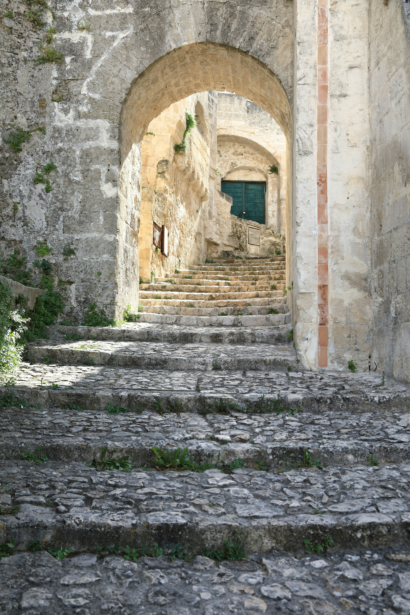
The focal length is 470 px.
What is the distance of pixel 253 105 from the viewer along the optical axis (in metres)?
17.6

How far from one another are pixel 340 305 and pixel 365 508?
2.66 m

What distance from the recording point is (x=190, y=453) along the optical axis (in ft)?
8.36

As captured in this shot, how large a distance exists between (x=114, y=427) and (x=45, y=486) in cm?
77

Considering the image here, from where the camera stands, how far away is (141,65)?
5598 millimetres

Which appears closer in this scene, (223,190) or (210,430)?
(210,430)

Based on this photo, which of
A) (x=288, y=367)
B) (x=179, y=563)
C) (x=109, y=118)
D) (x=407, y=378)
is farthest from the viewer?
(x=109, y=118)

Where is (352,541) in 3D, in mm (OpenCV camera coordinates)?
(572, 908, 1838)

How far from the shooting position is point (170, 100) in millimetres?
6641

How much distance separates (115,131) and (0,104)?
1.43 metres

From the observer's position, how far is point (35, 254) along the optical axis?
18.8ft

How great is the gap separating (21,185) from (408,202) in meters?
4.37

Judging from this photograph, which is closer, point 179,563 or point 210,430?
point 179,563

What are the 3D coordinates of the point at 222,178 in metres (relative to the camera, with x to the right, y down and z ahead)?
(0.66, -5.00, 18.38)

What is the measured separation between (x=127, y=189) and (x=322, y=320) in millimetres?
3317

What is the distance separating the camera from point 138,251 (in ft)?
27.2

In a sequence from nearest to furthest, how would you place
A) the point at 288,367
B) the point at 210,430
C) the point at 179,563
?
the point at 179,563, the point at 210,430, the point at 288,367

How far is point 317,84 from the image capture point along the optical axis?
4.55 m

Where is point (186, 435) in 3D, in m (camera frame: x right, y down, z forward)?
(-0.11, 0.75, 2.79)

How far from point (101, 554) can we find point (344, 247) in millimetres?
3472

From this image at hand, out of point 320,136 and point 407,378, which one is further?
point 320,136

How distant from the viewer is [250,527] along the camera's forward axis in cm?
185

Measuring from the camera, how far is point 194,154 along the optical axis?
1229 cm
